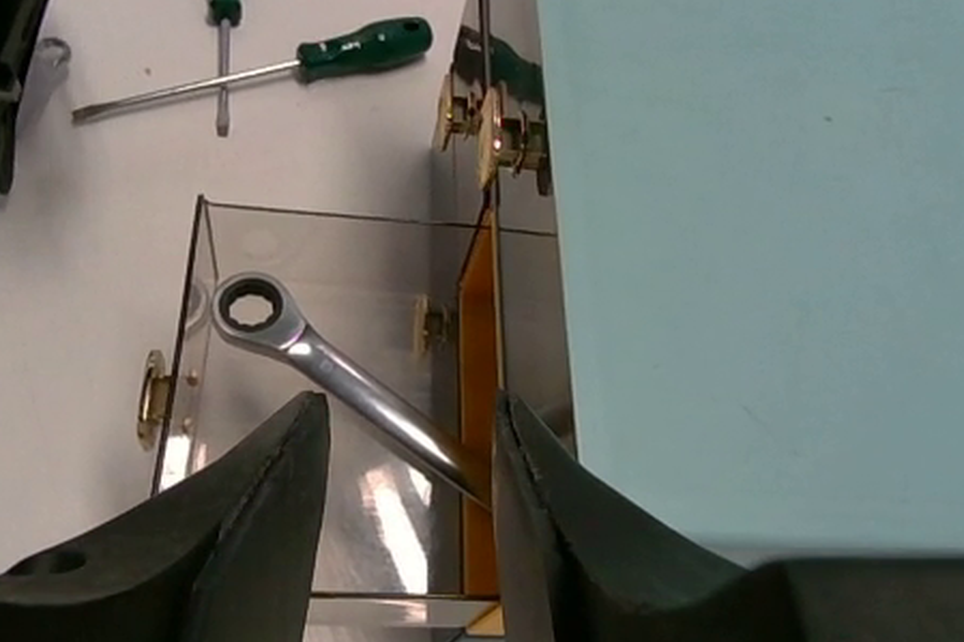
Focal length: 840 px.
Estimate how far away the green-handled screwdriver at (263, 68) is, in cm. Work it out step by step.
Physical size ≈ 21.2 cm
Edge pixels: (127, 96), (433, 35)
Size in the image = sqrt((433 - 127)^2 + (96 - 35)^2) = 312 px
Depth = focal length * physical size / size in the image = 840 * 21.2 / 312 = 57.1 cm
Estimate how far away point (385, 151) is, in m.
0.565
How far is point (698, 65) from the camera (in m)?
0.316
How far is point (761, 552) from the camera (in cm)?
22.8
